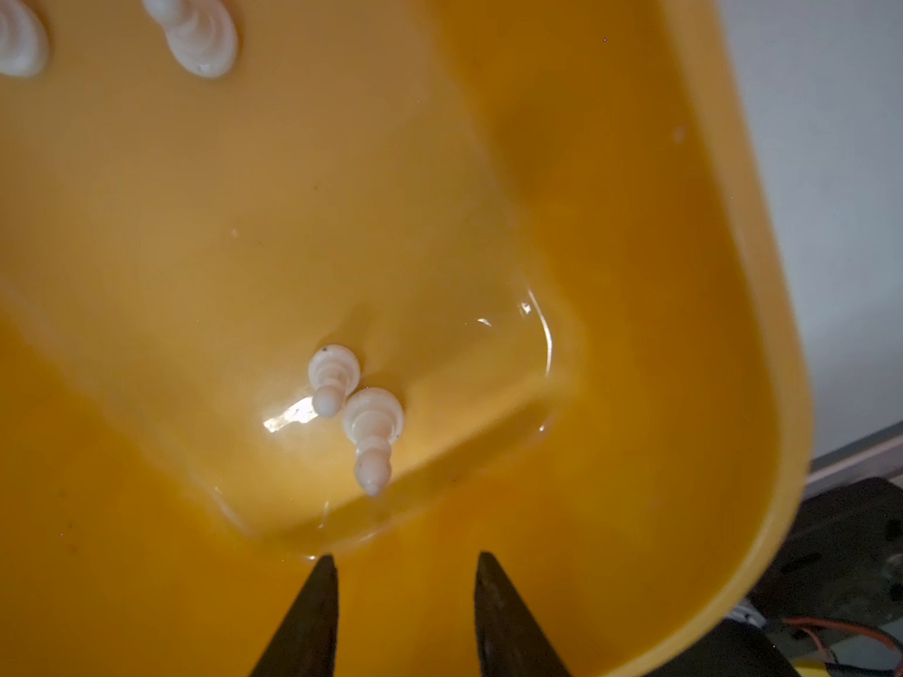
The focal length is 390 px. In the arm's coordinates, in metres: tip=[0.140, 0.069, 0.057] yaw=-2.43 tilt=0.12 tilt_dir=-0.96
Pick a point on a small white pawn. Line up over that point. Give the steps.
Small white pawn: pixel (373, 412)
Spot straight below the gripper: (396, 458)
Offset right in the picture ≈ -0.007 m
Offset up in the picture ≈ 0.022 m
Picture right, in the arm's axes = (cos(yaw), sin(yaw)) = (cos(-2.43), sin(-2.43)) = (-0.757, -0.653)
Picture up, in the arm's axes = (-sin(yaw), cos(yaw)) = (0.653, -0.757)
Move = offset right * picture right + offset up * picture up = -0.007 * (-0.757, -0.653) + 0.022 * (0.653, -0.757) = (0.020, -0.012) m
New position = tip + move = (0.140, 0.069) + (0.020, -0.012) = (0.160, 0.057) m
Distance to move = sqrt(0.020^2 + (-0.012)^2) = 0.023 m
Lined up before moving (within 0.02 m)? 0.023 >= 0.02, so no
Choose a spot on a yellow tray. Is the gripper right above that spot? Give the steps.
Yellow tray: pixel (459, 189)
Spot straight below the gripper: (396, 458)
Offset right in the picture ≈ 0.017 m
Offset up in the picture ≈ 0.083 m
Picture right, in the arm's axes = (cos(yaw), sin(yaw)) = (cos(-2.43), sin(-2.43)) = (-0.757, -0.653)
Picture up, in the arm's axes = (-sin(yaw), cos(yaw)) = (0.653, -0.757)
Move = offset right * picture right + offset up * picture up = 0.017 * (-0.757, -0.653) + 0.083 * (0.653, -0.757) = (0.041, -0.074) m
New position = tip + move = (0.140, 0.069) + (0.041, -0.074) = (0.181, -0.005) m
Distance to move = sqrt(0.041^2 + (-0.074)^2) = 0.085 m
Lined up (within 0.02 m)? 0.085 >= 0.02, so no
